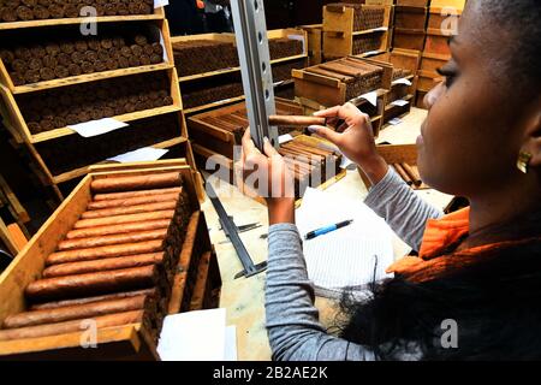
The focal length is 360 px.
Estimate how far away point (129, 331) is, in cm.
34.6
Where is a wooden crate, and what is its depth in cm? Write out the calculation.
Location: (396, 158)
Edge pixels: (358, 171), (416, 153)
Size in pixels = sqrt((416 - 358)^2 + (171 - 153)^2) = 61 px
Actual size: about 15.9 cm
Depth = focal length * actual size / size in pixels = 360 * 15.9 / 61 = 93.8 cm
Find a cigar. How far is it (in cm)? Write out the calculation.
Location: (93, 284)
Edge pixels: (25, 292), (159, 274)
Size in pixels = sqrt((159 - 25)^2 + (292 - 274)^2) = 135 px
Actual size: about 16.2 cm
Depth = focal length * actual size / size in pixels = 360 * 16.2 / 135 = 43.2 cm
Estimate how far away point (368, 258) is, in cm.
63.0
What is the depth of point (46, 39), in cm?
79.9
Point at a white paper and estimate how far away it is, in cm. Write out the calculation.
Location: (344, 243)
Edge pixels: (305, 193), (372, 282)
Size in pixels = sqrt((372 - 305)^2 + (282 - 193)^2) = 111 px
Actual size: about 20.3 cm
Depth = focal length * actual size / size in pixels = 360 * 20.3 / 111 = 65.8 cm
